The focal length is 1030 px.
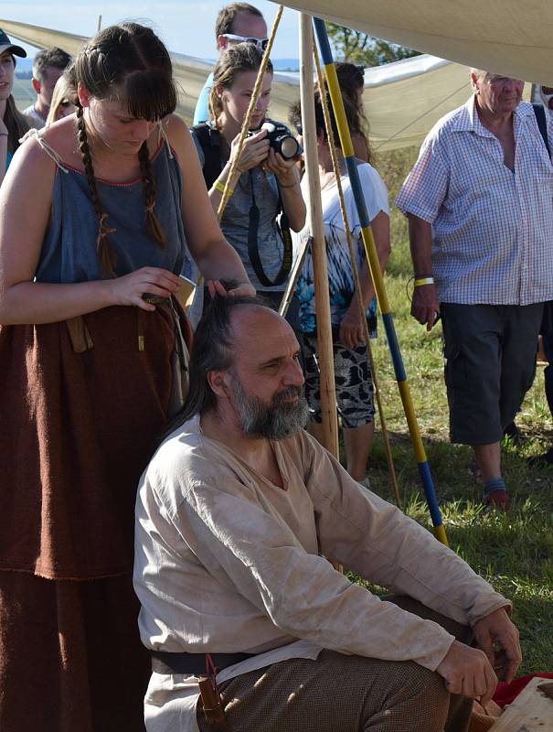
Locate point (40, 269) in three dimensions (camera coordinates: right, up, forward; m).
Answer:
(-0.56, 0.23, 2.44)

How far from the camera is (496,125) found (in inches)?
177

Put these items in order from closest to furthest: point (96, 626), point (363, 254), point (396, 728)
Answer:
point (396, 728) → point (96, 626) → point (363, 254)

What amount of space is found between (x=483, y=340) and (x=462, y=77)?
4937 mm

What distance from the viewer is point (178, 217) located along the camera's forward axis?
8.53 ft

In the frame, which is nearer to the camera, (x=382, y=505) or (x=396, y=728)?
(x=396, y=728)

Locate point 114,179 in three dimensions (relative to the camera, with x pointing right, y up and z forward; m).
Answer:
(-0.39, 0.44, 2.45)

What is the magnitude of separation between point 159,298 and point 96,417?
0.33 meters

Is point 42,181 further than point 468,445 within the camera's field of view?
No

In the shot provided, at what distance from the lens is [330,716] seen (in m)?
2.23

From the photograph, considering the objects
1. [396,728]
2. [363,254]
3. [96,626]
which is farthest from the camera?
[363,254]

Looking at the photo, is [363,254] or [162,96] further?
[363,254]

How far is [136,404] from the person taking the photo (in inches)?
99.3

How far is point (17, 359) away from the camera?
97.5 inches

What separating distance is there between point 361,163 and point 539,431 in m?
2.08

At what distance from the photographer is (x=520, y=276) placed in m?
4.49

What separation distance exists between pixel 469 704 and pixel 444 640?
0.29m

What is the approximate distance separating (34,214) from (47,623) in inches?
38.7

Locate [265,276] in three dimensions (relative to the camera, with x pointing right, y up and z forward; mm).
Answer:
(-40, 328, 3779)

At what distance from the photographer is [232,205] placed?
3748 mm

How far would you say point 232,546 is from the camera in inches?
88.0

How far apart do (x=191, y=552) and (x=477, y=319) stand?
8.28 feet

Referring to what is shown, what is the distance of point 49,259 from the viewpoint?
243 cm
